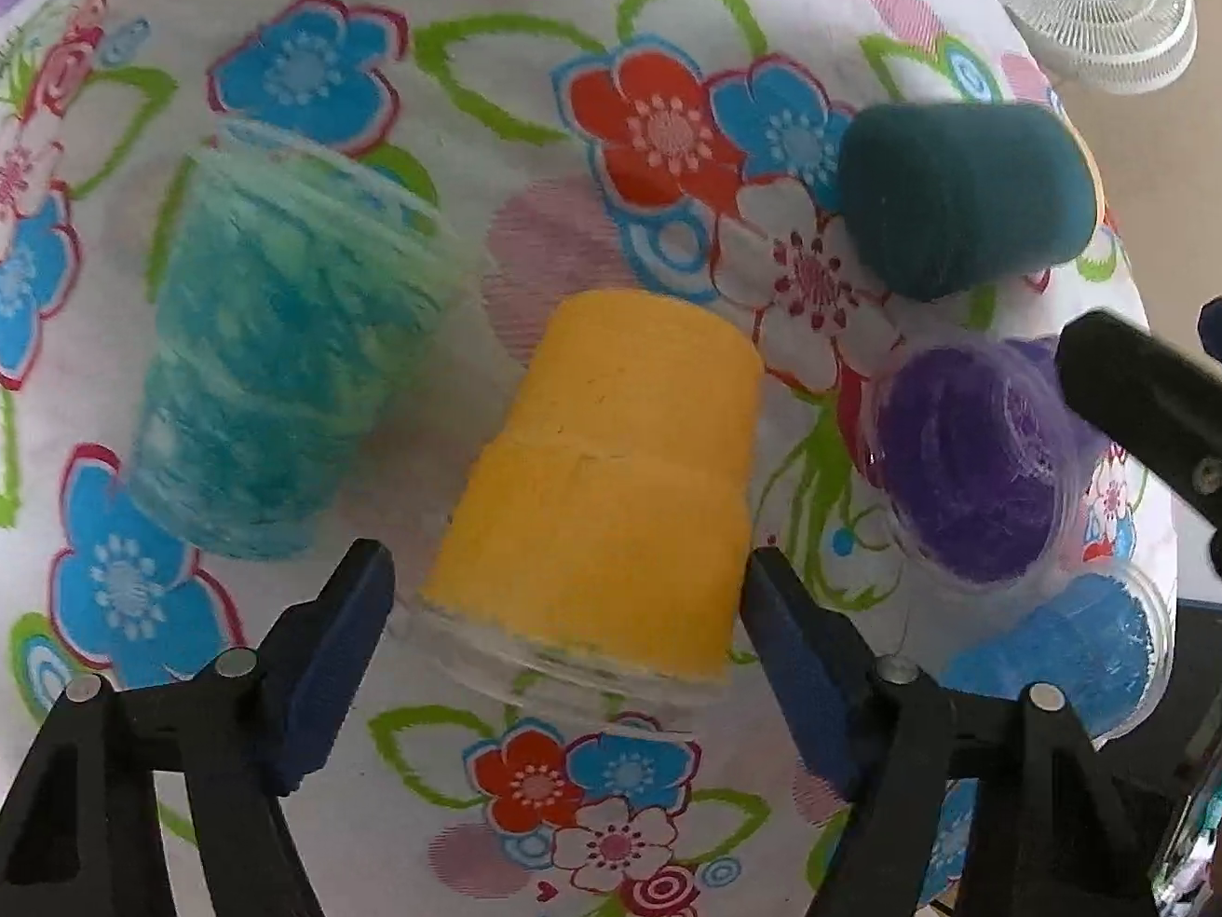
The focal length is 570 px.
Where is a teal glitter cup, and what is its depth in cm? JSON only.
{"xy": [278, 362], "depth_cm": 9.2}
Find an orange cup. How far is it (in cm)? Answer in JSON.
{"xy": [605, 483], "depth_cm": 9.7}
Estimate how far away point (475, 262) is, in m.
0.159
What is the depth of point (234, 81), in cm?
15.6
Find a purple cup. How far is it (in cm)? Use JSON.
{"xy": [969, 465], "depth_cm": 13.4}
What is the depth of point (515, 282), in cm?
15.9
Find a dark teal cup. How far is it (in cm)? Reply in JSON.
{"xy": [958, 205], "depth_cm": 12.6}
